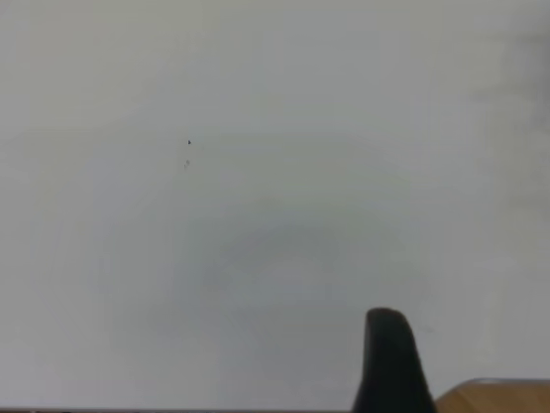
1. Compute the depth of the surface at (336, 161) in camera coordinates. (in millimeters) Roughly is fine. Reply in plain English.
The surface at (336, 161) is at a depth of 539 mm.
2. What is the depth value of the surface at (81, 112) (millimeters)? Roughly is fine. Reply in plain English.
The picture puts the surface at (81, 112) at a depth of 582 mm.
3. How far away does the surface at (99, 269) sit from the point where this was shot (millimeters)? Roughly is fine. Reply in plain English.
From the lens, the surface at (99, 269) is about 510 mm away.
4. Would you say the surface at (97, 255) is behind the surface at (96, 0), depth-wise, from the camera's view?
No
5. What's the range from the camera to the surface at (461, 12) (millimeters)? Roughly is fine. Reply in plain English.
The depth at the surface at (461, 12) is 602 mm.
